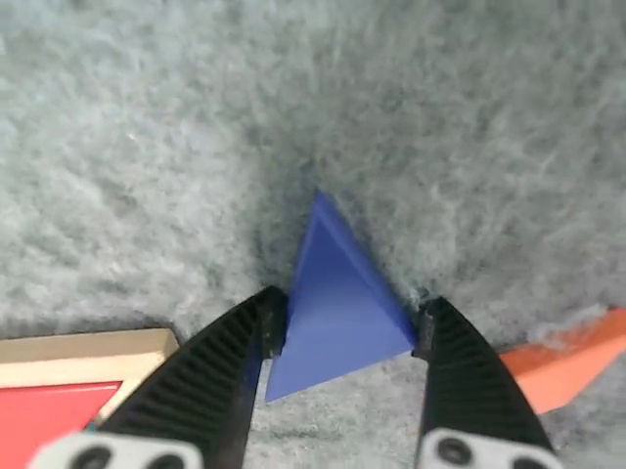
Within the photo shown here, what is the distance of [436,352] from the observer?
99mm

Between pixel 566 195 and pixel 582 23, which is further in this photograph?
pixel 566 195

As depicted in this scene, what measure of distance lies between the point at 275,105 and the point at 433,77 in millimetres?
31

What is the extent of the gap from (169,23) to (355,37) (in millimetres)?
33

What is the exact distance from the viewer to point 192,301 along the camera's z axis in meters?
0.116

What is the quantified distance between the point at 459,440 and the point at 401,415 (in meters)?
0.076

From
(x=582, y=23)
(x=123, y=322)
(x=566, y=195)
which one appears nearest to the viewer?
(x=582, y=23)

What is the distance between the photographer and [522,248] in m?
0.108

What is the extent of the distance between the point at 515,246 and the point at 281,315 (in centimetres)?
6.0

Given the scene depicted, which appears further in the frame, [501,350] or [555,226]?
[501,350]

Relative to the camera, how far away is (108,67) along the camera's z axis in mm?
83

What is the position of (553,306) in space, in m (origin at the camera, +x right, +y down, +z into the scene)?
(0.062, 0.019, 0.119)

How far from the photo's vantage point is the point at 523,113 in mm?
89

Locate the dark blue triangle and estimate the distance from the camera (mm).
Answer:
[337,294], 108 mm

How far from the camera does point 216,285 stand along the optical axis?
11.3 centimetres

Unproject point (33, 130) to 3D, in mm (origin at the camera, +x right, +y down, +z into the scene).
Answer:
(-59, -21, 90)

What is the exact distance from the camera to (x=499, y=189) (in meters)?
0.099

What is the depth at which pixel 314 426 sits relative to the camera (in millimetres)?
151
